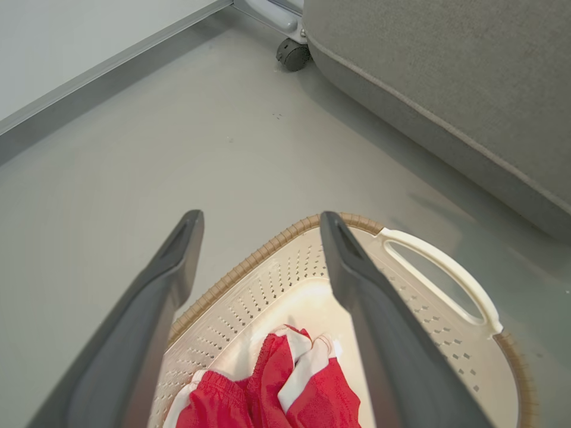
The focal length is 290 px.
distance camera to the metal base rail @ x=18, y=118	40.4 centimeters.
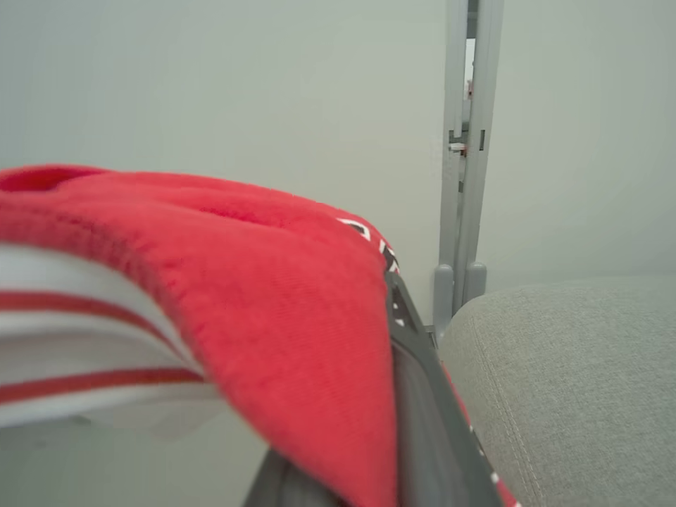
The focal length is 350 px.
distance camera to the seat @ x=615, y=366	27.0 centimeters.
